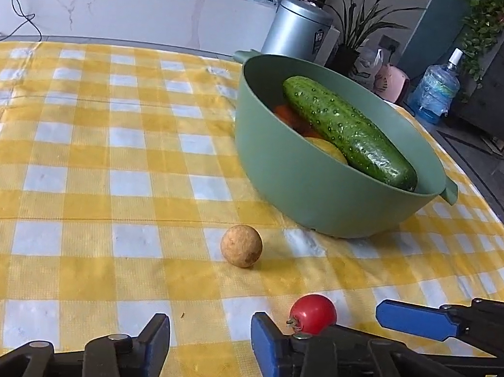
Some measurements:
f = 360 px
Prompt: Sweeping your gaze up the frame from its lower edge, which would you notice first, the small round brown fruit @ column 242, row 243 or the cucumber?
Response: the small round brown fruit

Prompt: Suppose the image is mirrored so that its left and right trade places. Is the cucumber then on the left or right side?
Response: left

Prompt: To crop away whatever lies beyond the cucumber, on the side opposite the small round brown fruit @ column 242, row 243, which edge of the image would you trim, left or right?
Response: right

Prompt: Scanning upward from the bottom edge of the image, which of the cucumber or the small round brown fruit @ column 242, row 243 do you hit last?
Response: the cucumber

Prompt: Rotate the picture 90 degrees anticlockwise: which edge, bottom or top, is the green bowl @ column 328, row 197 now closer to?
Response: top

